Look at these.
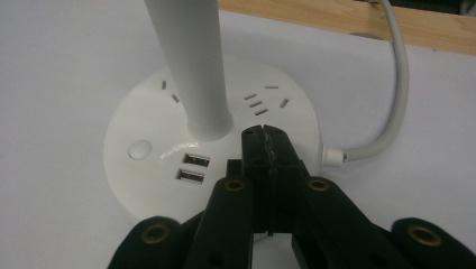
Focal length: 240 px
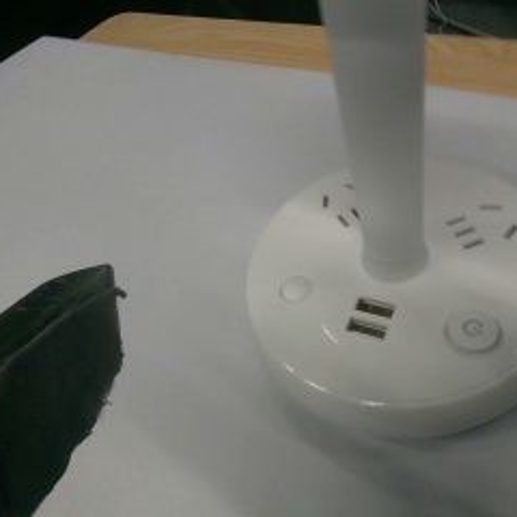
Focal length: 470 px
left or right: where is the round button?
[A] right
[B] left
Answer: [A]
